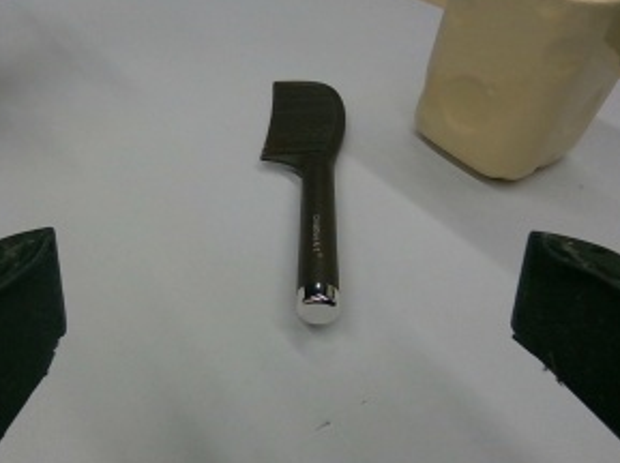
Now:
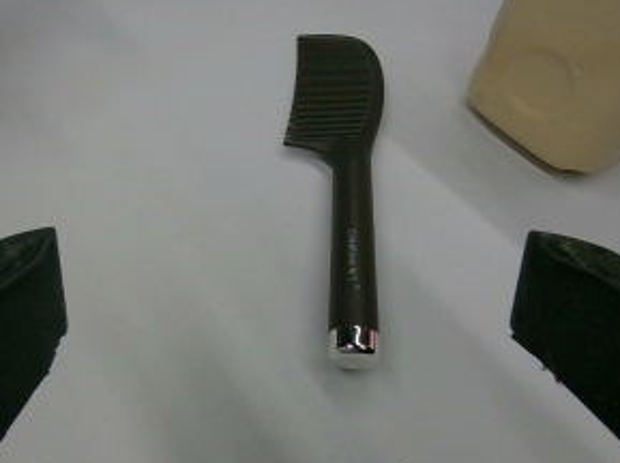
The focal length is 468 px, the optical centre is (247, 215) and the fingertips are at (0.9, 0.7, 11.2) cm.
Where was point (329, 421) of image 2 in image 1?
[298, 367]
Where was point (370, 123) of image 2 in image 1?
[332, 142]
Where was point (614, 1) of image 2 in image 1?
[508, 35]
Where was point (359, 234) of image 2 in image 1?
[322, 218]
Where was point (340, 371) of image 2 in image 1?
[306, 329]
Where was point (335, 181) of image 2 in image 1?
[303, 186]
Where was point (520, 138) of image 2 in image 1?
[457, 154]
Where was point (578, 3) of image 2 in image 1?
[484, 39]
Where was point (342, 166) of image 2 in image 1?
[309, 172]
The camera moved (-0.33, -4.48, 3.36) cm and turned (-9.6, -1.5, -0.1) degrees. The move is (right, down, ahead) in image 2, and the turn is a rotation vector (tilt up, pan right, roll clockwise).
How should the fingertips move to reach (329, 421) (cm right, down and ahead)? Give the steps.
Match in image 1: (298, 367)
Lens distortion: small
With the camera's turn undone = (298, 367) rotated by (9.6, 1.5, 0.1) degrees = (308, 284)
Disparity in y = 284 − 421 = -137 px
Pixels from centre = 284 − 215 = 69 px
Depth = (focal length × move down − pixels from centre × move ahead) / disparity = (468 × (-4.48) − 69 × 3.36) / (-137) = (-2096.64 − 231.84) / (-137) = -2328.48 / (-137) = 17.0 cm
Right of the camera = (x − centre x) × depth / focal length = (329 − 247) × 17.0 / 468 = 3.0 cm
Down from the camera = (y − centre y) × depth / focal length = (421 − 215) × 17.0 / 468 = 7.5 cm
From the fingertips = (right, down, depth) − fingertips = (3.0, 7.5, 17.0) − (0.9, 0.7, 11.2) = (2.1, 6.8, 5.8) cm
If I closed now, would that point be between the fingertips? no
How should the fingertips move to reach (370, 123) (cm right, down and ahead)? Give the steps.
Match in image 1: (332, 142)
Lens distortion: small
With the camera's turn undone = (332, 142) rotated by (9.6, 1.5, 0.1) degrees = (349, 58)
Disparity in y = 58 − 123 = -65 px
Pixels from centre = 58 − 215 = -157 px
Depth = (focal length × move down − pixels from centre × move ahead) / disparity = (468 × (-4.48) − (-157) × 3.36) / (-65) = (-2096.64 − (-527.52)) / (-65) = -1569.12 / (-65) = 24.1 cm
Right of the camera = (x − centre x) × depth / focal length = (370 − 247) × 24.1 / 468 = 6.3 cm
Down from the camera = (y − centre y) × depth / focal length = (123 − 215) × 24.1 / 468 = -4.7 cm
From the fingertips = (right, down, depth) − fingertips = (6.3, -4.7, 24.1) − (0.9, 0.7, 11.2) = (5.4, -5.4, 12.9) cm
If I closed now, would that point be between the fingertips? no
